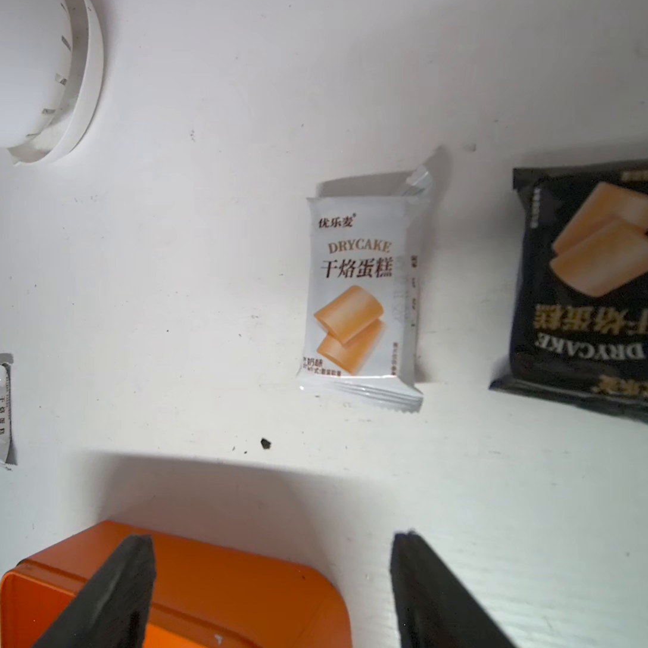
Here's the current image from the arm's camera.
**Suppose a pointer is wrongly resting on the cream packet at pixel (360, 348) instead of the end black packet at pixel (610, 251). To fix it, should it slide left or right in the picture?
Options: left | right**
right

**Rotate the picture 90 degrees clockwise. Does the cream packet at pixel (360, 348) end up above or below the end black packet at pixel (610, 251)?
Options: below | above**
above

